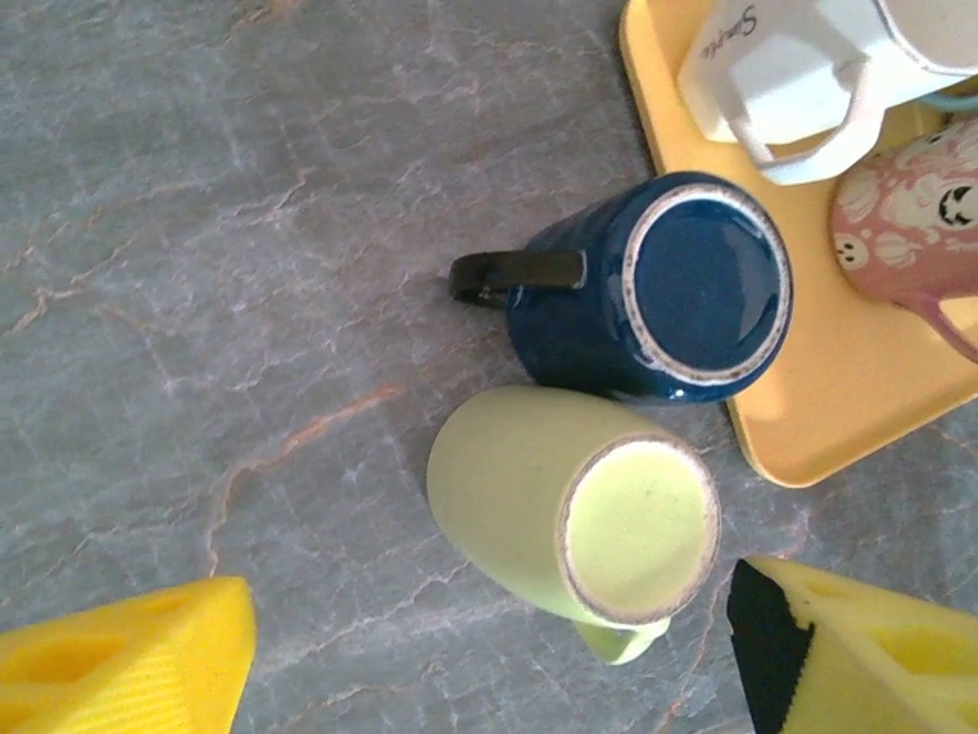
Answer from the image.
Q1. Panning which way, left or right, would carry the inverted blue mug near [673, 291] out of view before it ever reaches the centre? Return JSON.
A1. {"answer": "left"}

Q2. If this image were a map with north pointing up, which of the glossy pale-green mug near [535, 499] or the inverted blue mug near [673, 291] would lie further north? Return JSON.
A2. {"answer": "the inverted blue mug"}

